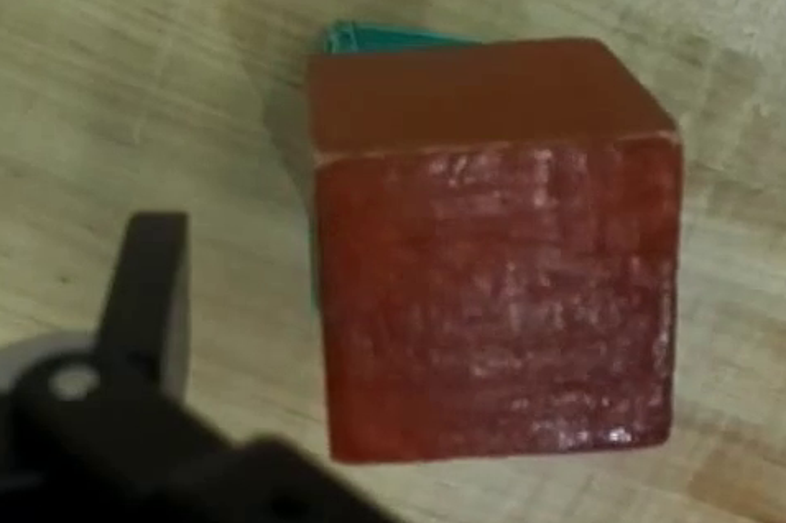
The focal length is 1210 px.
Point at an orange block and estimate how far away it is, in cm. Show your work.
Position in the image: (495, 288)
Opposite edges: (311, 258), (679, 242)
Span in the image = sqrt((679 - 311)**2 + (258 - 242)**2) = 368 px
Real span ~ 5.2 cm
Distance from the camera = focal length * real span / span in the image = 1210 * 5.2 / 368 = 17.1 cm
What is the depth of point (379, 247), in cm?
17.1
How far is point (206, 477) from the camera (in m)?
0.092
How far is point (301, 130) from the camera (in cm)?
26.0
